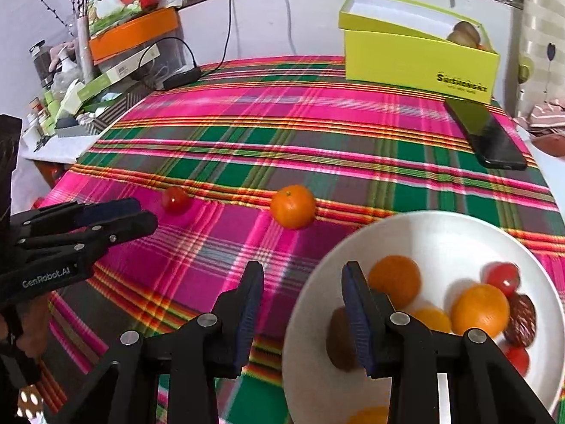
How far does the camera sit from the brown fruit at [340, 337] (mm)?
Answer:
About 133 mm from the camera.
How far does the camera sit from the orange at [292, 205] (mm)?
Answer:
About 199 mm from the camera.
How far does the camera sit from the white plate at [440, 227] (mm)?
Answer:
About 175 mm from the camera.
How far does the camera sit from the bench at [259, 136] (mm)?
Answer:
About 326 mm from the camera.
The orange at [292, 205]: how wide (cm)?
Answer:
That'd be about 3.6 cm.
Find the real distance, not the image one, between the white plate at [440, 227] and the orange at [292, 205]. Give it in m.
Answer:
0.113 m
